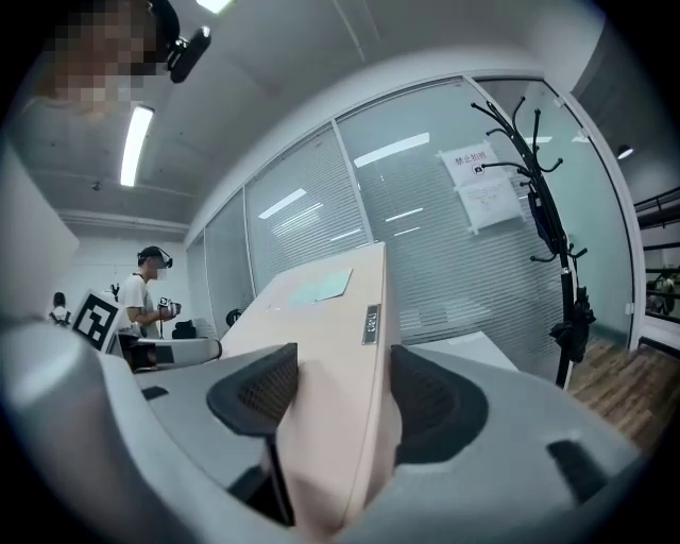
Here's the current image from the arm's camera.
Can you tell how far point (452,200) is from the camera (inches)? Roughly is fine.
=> 27 in
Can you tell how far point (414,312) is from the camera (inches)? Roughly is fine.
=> 31 in
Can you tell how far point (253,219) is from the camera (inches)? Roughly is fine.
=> 53 in
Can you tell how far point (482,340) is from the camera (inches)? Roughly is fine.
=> 21 in
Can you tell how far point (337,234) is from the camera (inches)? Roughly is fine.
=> 38 in
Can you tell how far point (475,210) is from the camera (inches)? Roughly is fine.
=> 25 in
